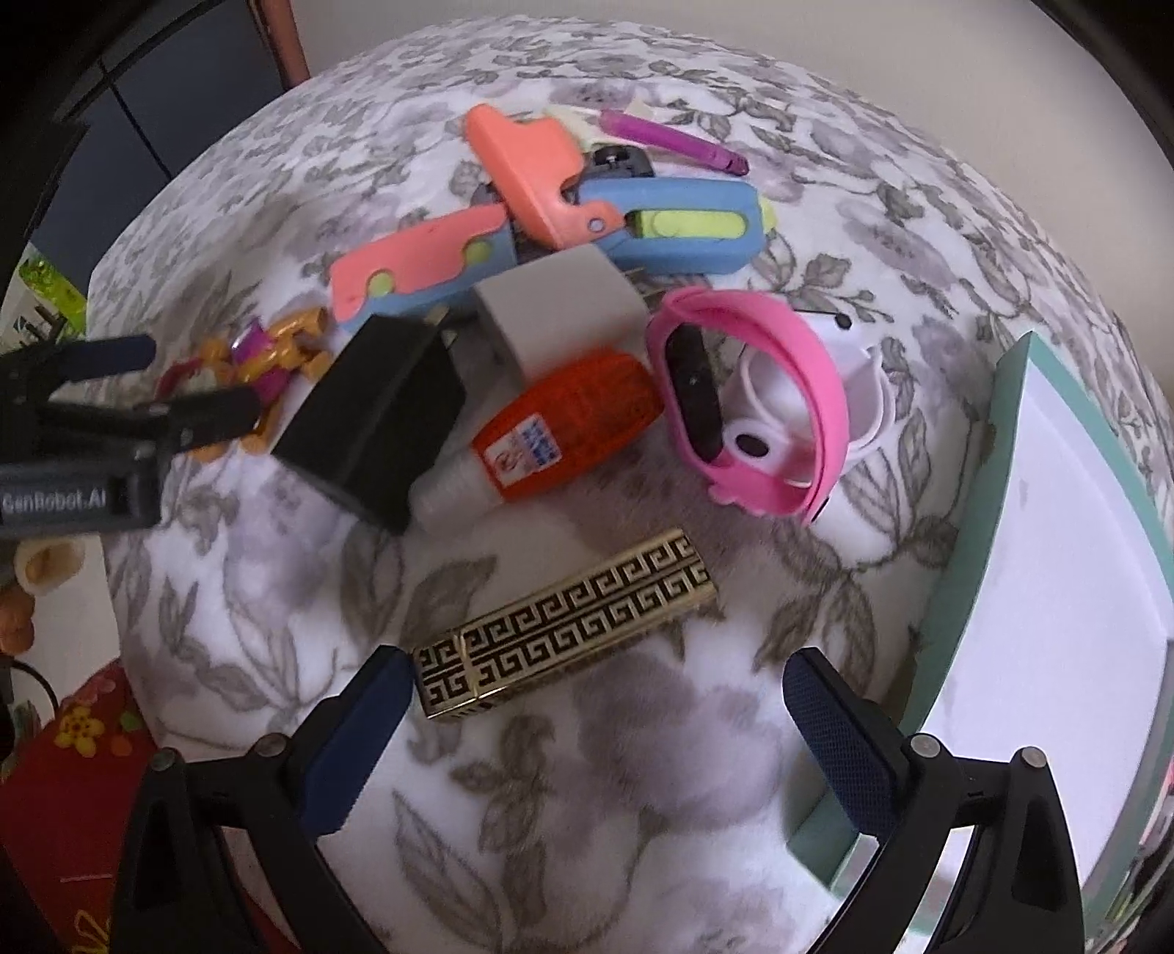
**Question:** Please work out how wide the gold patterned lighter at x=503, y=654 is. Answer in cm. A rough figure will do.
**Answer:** 2 centimeters.

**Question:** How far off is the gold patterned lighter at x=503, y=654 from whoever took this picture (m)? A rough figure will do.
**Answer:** 0.11 meters.

